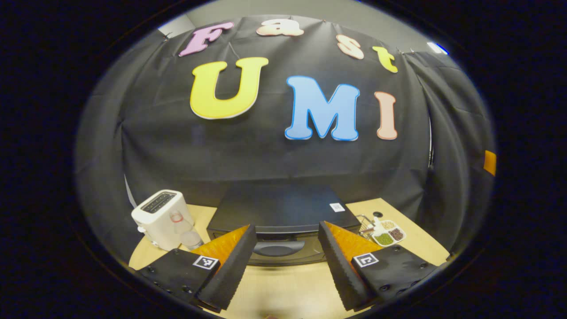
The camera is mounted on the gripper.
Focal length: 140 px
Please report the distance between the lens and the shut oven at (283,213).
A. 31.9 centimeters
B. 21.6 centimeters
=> A.
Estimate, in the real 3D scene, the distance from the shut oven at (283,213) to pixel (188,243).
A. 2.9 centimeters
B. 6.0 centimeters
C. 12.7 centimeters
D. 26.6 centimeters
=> D.
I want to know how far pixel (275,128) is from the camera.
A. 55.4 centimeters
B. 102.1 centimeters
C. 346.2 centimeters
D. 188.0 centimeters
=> A.
